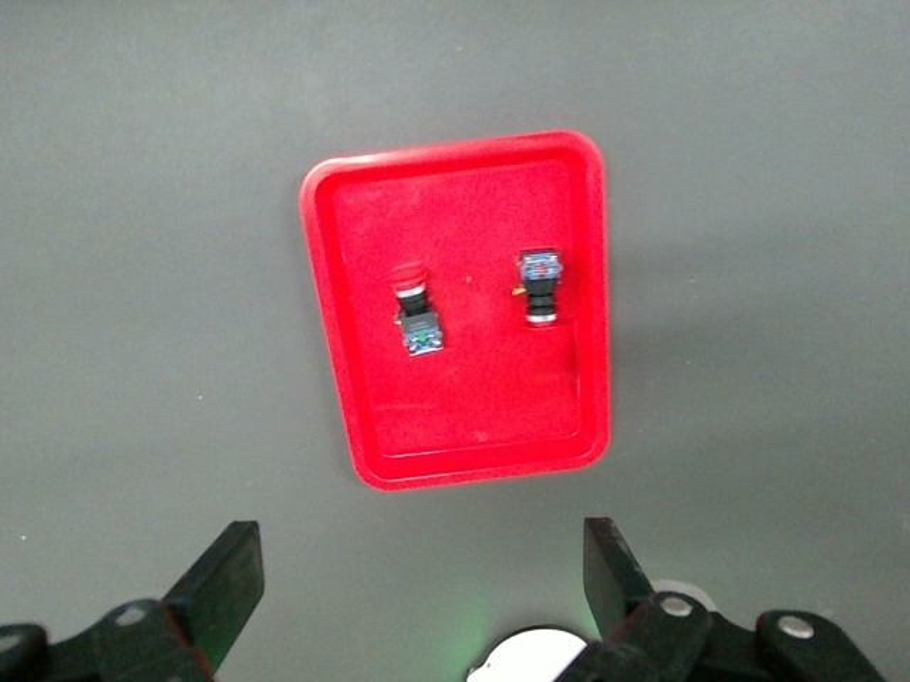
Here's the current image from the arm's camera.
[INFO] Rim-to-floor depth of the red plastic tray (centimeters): 2.5 cm
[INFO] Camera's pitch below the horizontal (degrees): 71 degrees
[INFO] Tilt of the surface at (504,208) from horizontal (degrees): 1 degree
